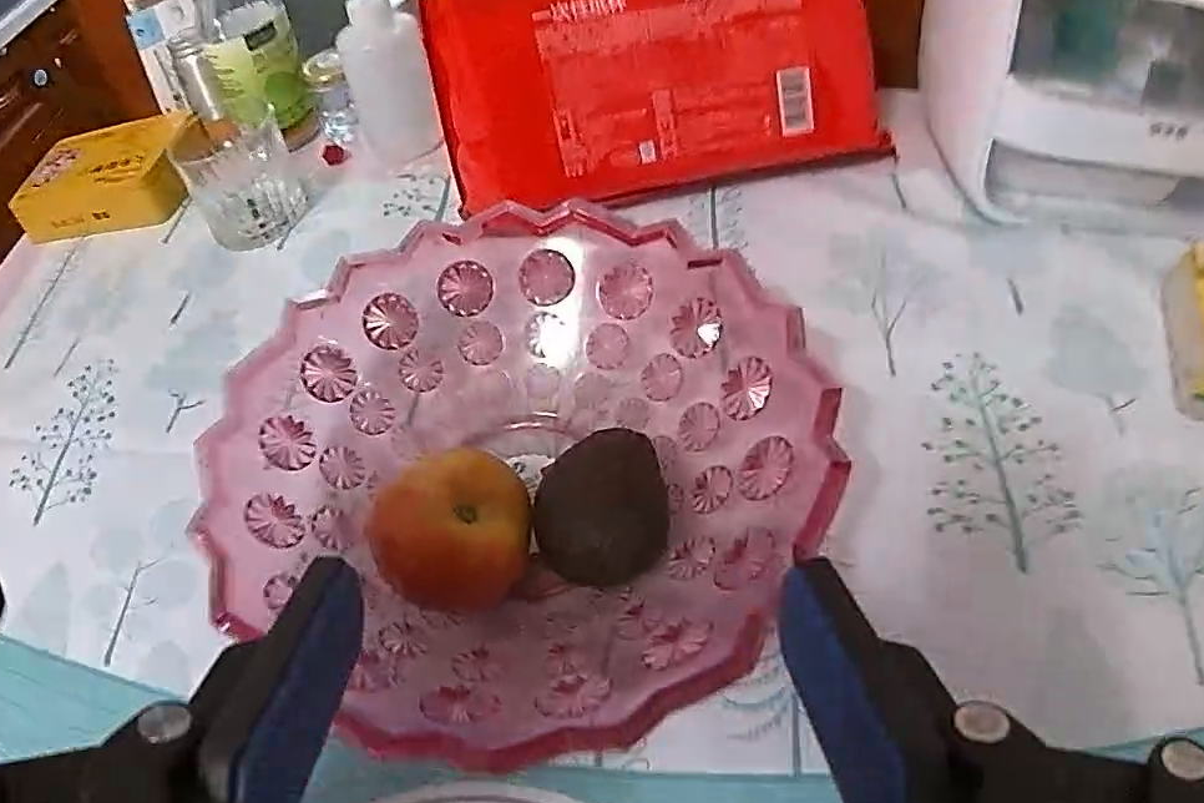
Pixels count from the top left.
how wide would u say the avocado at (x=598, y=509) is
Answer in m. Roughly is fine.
0.05 m
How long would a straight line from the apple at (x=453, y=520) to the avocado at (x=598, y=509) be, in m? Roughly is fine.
0.06 m
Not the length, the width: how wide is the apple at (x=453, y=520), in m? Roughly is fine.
0.07 m
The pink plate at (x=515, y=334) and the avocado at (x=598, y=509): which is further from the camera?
the pink plate
